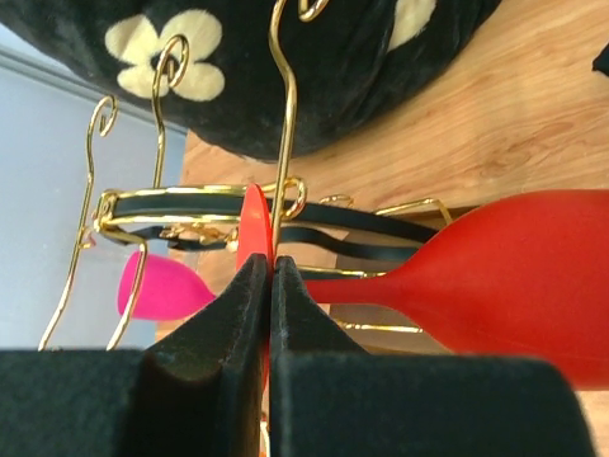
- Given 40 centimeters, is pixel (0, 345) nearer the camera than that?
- No
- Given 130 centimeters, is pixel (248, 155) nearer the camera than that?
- Yes
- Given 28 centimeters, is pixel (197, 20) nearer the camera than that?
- No
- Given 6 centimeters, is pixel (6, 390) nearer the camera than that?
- Yes
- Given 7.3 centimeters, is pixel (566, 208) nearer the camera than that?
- No
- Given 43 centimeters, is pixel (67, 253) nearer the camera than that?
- No
